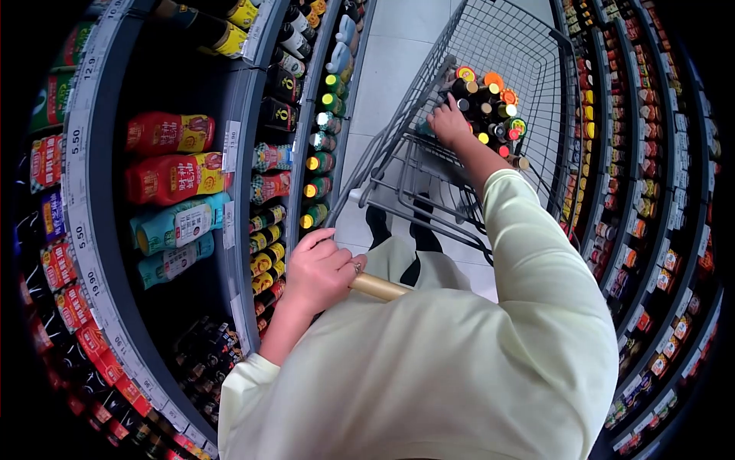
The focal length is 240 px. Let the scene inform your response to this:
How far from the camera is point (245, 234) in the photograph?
1.495 ft

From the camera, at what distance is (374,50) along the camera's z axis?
1028 millimetres

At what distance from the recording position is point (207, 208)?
35.4 centimetres

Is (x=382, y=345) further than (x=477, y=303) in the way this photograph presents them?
No

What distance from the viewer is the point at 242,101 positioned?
364 mm

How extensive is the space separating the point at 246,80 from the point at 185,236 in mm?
319

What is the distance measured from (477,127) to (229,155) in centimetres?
62.5

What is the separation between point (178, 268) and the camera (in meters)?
0.348

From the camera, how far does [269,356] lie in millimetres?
275

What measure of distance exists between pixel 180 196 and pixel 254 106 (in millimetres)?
228

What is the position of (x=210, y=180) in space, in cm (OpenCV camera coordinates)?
(-29.6, -8.3, 34.7)

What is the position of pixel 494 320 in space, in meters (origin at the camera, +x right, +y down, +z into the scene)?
(0.108, 0.084, 0.177)

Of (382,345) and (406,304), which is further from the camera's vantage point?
(406,304)

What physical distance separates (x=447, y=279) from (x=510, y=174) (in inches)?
11.17

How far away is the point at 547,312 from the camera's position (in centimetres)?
13.2

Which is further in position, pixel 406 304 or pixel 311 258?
pixel 311 258

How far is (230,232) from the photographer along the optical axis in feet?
1.410

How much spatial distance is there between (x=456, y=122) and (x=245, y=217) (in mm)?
490

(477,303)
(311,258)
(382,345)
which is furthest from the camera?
(311,258)

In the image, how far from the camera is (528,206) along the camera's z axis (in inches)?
9.04

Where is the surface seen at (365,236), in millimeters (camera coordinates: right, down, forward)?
(-45, 57, 1275)

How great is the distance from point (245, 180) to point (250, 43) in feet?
0.943

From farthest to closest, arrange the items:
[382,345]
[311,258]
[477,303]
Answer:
1. [311,258]
2. [477,303]
3. [382,345]
